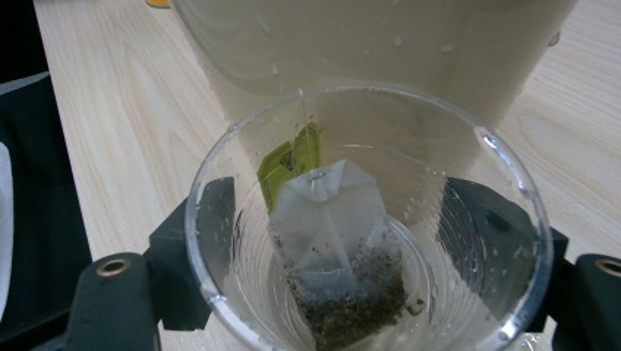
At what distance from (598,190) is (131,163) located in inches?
10.84

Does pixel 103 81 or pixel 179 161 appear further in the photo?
pixel 103 81

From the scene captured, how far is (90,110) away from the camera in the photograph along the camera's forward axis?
24.8 cm

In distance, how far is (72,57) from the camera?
300 millimetres

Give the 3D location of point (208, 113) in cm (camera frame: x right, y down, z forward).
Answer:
(-7.4, -4.5, 23.3)

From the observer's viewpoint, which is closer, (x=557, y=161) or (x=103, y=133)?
(x=557, y=161)

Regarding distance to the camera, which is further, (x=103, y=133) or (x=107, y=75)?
(x=107, y=75)

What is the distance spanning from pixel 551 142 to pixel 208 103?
230 millimetres

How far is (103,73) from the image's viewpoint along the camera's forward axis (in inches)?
10.96

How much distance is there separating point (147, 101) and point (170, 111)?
0.03 m

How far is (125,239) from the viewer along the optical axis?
17.4 cm

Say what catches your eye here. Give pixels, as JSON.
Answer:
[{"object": "cream container", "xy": [366, 44]}, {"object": "wet tea bag", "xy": [333, 242]}, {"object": "cup", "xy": [506, 182]}]

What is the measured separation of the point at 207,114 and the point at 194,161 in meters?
0.04

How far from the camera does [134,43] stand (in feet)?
1.01

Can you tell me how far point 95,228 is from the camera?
0.591ft

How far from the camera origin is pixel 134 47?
0.30 metres

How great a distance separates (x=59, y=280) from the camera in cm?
20.6

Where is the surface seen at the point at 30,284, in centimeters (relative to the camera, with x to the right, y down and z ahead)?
(-18.0, 7.0, 20.4)
